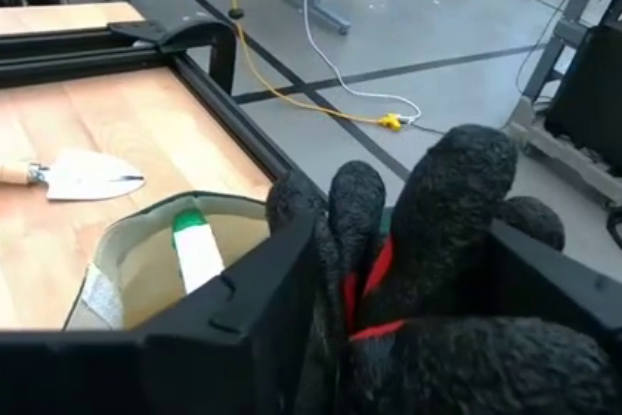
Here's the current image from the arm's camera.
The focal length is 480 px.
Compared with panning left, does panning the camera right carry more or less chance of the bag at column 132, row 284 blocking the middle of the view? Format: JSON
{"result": "less"}
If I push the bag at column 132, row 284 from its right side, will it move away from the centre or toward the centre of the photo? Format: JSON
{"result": "away from the centre"}
